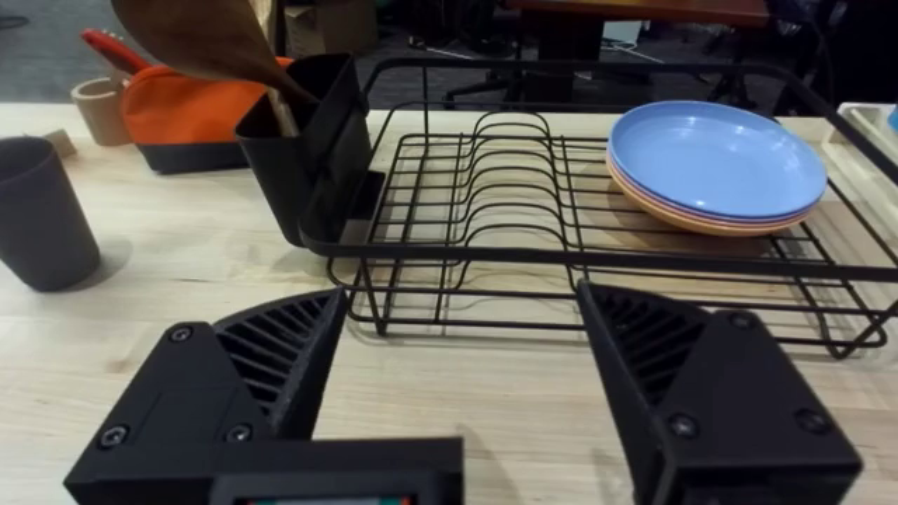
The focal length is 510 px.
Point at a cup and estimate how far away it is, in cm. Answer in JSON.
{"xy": [48, 244], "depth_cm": 37.9}
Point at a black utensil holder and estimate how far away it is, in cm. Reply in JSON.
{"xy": [310, 167], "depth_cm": 34.8}
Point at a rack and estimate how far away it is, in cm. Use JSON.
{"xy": [507, 219], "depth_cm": 46.5}
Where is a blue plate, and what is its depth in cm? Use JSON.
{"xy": [706, 153], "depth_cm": 48.3}
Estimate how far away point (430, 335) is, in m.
0.368
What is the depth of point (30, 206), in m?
0.356
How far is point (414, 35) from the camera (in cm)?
327.7
